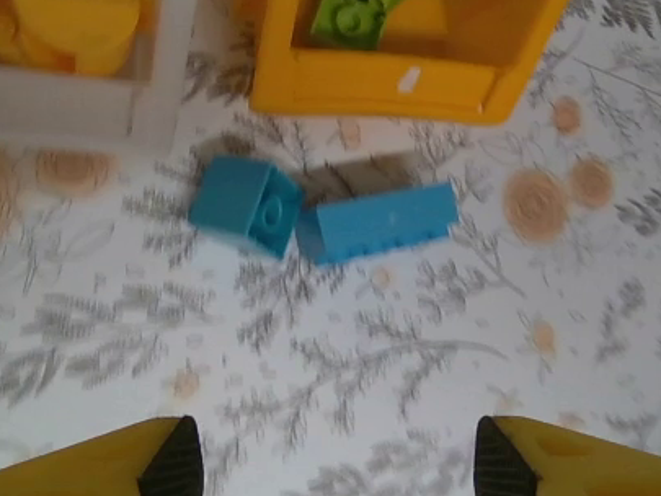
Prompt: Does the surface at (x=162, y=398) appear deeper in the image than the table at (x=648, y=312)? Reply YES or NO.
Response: NO.

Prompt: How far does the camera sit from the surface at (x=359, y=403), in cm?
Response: Roughly 28.3 cm.

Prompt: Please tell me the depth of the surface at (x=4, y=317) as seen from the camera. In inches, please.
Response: Roughly 9.2 in.

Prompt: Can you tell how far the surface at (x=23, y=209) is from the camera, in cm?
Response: Roughly 23.9 cm.

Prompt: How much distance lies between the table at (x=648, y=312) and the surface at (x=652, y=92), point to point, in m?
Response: Roughly 0.128 m.

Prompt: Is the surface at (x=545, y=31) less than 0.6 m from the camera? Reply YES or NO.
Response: YES.

